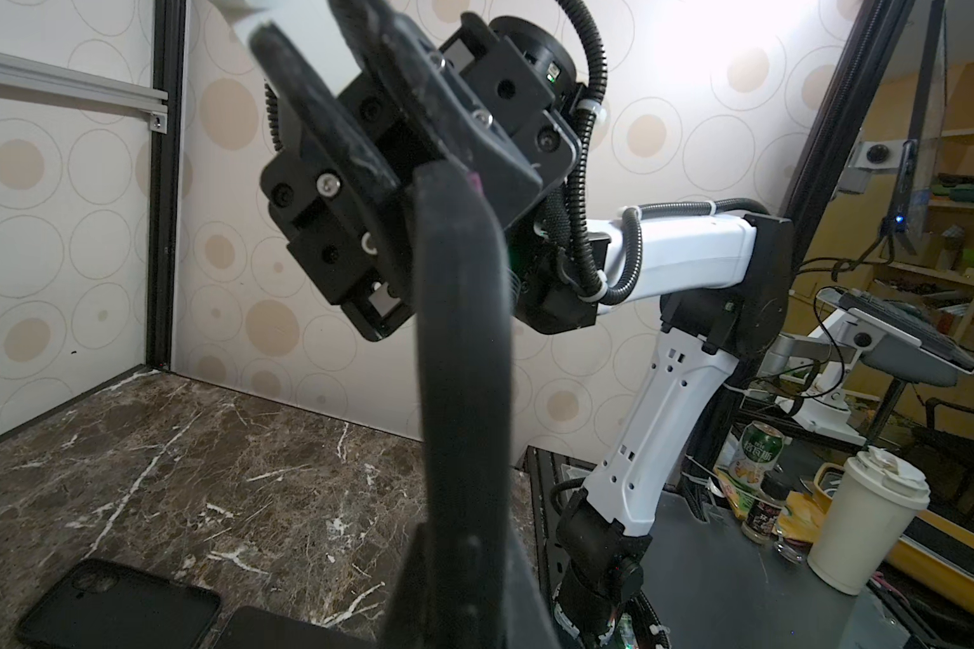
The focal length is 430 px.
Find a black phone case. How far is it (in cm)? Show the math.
Location: (113, 615)
Edge pixels: (43, 596), (203, 637)
Apparent span = √((203 − 43)² + (637 − 596)²) = 165 px
Real span ≈ 15.2 cm
Depth = focal length × real span ÷ apparent span = 430 × 15.2 ÷ 165 = 39.6 cm
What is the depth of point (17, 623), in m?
0.372
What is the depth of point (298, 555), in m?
0.492
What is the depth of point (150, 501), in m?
0.513
